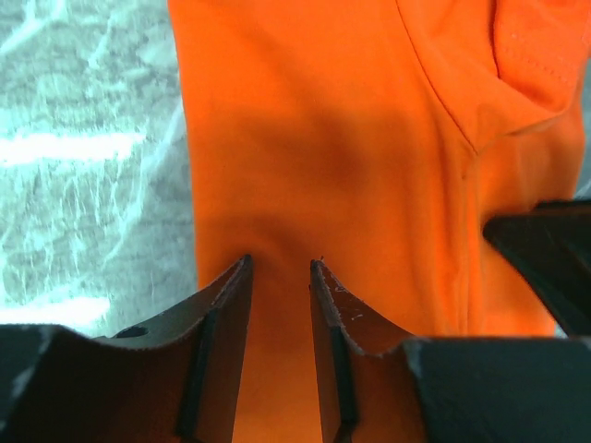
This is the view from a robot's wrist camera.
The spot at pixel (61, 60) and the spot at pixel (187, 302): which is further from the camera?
spot at pixel (61, 60)
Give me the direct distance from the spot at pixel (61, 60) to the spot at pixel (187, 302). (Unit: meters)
0.096
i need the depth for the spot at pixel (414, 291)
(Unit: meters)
0.175
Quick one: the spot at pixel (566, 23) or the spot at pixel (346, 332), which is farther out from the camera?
spot at pixel (566, 23)
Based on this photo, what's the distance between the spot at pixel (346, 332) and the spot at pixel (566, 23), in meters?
0.199
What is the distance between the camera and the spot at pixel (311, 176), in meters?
0.156
